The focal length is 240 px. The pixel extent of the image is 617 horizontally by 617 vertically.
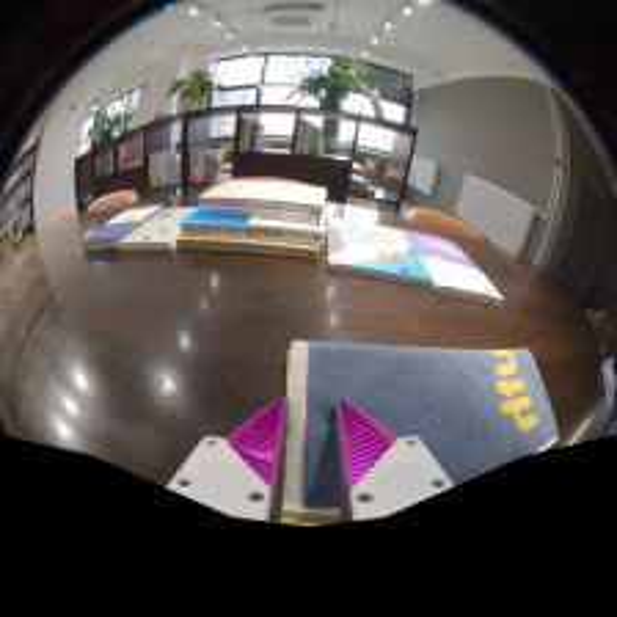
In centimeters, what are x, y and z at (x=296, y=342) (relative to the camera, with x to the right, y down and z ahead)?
(-1.3, 3.5, 23.7)

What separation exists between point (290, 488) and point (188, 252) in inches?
15.47

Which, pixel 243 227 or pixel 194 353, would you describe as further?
pixel 243 227

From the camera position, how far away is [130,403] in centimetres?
16.7

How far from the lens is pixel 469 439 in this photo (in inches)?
6.47

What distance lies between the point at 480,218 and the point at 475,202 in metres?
0.29

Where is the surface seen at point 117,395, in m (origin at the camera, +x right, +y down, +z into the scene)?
(-0.191, 0.087, 0.168)

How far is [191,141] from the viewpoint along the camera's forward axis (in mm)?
1228

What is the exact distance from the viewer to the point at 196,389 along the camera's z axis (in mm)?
197

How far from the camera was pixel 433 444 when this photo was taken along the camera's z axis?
0.538 feet

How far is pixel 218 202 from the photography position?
386 mm

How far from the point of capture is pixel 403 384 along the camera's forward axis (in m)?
0.21

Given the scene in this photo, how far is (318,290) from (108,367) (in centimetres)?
29.0

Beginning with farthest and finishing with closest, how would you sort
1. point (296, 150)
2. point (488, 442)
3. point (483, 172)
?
point (483, 172) → point (296, 150) → point (488, 442)

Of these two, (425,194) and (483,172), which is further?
(425,194)

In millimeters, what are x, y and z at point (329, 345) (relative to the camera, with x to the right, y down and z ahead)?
(20, 38, 240)

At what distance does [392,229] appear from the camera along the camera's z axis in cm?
54.5

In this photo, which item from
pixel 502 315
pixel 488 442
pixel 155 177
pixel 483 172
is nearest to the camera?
pixel 488 442

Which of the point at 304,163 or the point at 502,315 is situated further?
the point at 304,163

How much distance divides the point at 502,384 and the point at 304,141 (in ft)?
4.99

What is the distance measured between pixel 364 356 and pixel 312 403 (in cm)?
7.7

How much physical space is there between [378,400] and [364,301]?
160 millimetres

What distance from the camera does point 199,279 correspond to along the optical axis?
12.78 inches
